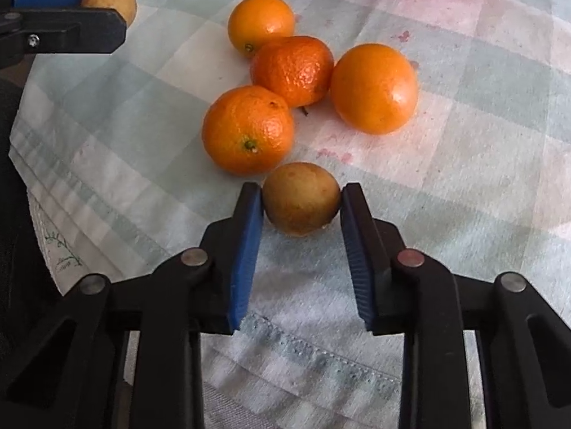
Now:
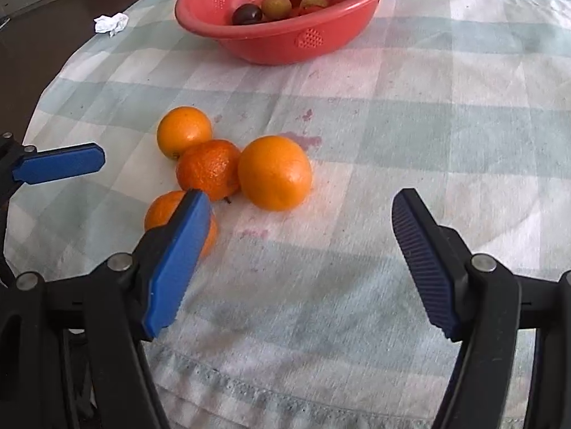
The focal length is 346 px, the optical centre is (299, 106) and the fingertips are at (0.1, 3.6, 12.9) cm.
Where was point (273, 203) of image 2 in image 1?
[370, 122]
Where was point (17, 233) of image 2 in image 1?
[31, 117]
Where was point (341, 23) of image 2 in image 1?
out of view
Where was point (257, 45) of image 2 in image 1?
out of view
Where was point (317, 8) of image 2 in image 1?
out of view
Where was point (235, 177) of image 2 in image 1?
[326, 83]
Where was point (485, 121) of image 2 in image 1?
out of view
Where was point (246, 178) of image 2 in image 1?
[344, 85]
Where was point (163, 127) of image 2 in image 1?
[240, 12]
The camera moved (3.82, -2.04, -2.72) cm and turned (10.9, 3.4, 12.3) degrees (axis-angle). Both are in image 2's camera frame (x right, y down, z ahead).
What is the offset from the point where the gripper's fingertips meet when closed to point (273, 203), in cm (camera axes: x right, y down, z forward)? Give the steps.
In image 1: (370, 122)
Lens distortion: small
With the camera's turn undone = (370, 122) rotated by (-10.9, -3.4, -12.3) degrees = (359, 175)
Parallax in x = 359 - 273 = 86 px
Pixels from centre = 359 - 299 = 60 px
Depth = (focal length * move right - pixels from centre * move ahead) / parallax = (346 * 3.82 - 60 * (-2.72)) / 86 = (1321.72 - (-163.2)) / 86 = 1484.92 / 86 = 17.3 cm
Right of the camera ≈ -1.3 cm
Down from the camera ≈ 5.0 cm
From the fingertips = (right, down, depth) - fingertips = (-1.3, 5.0, 17.3) - (0.1, 3.6, 12.9) = (-1.4, 1.4, 4.4) cm
Between the fingers? no
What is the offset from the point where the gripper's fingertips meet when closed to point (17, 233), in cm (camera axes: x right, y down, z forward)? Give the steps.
In image 1: (31, 117)
Lens distortion: too large to triangulate
Depth by eye ≈ 19.4 cm
Right of the camera ≈ -22.6 cm
Down from the camera ≈ 10.2 cm
From the fingertips = (right, down, depth) - fingertips = (-22.6, 10.2, 19.4) - (0.1, 3.6, 12.9) = (-22.7, 6.6, 6.5) cm
Between the fingers? no
